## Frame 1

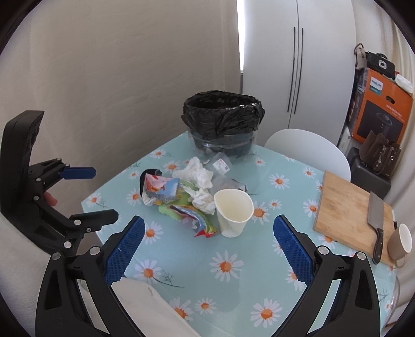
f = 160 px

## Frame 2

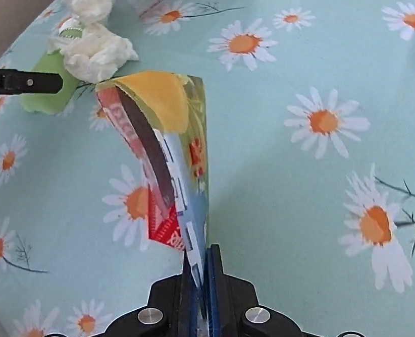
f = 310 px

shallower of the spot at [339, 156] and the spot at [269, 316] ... The spot at [269, 316].
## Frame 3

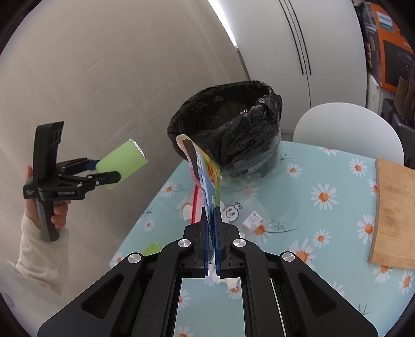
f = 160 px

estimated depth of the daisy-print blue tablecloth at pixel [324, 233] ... 22 cm.
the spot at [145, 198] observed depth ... 70 cm.
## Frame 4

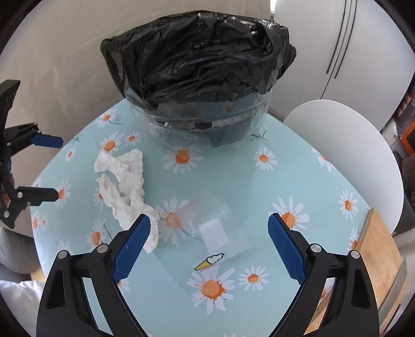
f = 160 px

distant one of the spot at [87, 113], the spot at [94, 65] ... The spot at [87, 113].
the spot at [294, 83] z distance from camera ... 93 cm.
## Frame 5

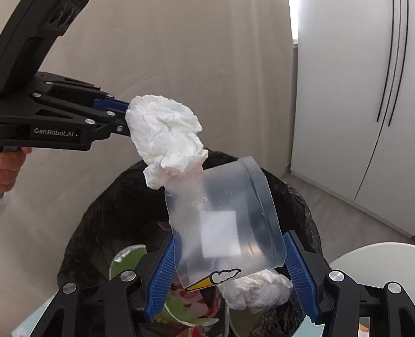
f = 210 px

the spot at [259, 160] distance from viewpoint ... 106 cm.
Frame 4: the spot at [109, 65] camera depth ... 13 cm.
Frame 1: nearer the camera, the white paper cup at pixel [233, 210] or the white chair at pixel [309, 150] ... The white paper cup.
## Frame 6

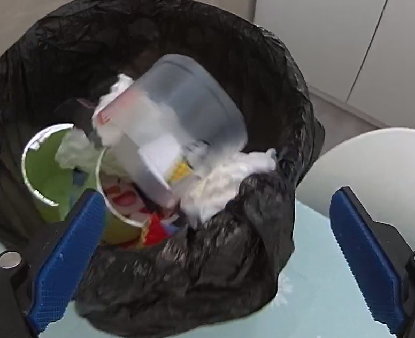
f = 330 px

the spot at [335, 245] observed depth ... 33 cm.
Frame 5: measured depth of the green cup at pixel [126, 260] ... 22 cm.
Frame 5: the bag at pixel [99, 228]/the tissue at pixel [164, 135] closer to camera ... The tissue.
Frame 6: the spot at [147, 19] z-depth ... 27 cm.
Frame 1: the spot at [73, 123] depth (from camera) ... 43 cm.
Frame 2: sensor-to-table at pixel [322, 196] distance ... 17 cm.
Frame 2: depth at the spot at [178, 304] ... 8 cm.
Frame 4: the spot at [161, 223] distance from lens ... 20 cm.
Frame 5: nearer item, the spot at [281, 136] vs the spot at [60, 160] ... The spot at [60, 160].
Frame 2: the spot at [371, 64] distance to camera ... 20 cm.
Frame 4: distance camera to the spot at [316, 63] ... 67 cm.
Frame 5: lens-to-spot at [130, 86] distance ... 49 cm.
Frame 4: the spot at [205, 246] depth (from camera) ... 18 cm.
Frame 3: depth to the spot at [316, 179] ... 30 cm.
